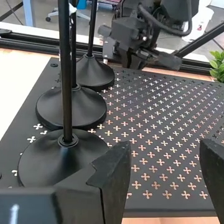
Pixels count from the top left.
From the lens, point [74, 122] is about 0.192 metres away.
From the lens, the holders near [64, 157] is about 0.147 metres away.
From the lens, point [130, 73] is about 0.293 metres away.
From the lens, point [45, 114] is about 0.198 metres away.
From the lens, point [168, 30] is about 0.327 metres away.
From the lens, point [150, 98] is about 0.251 metres away.
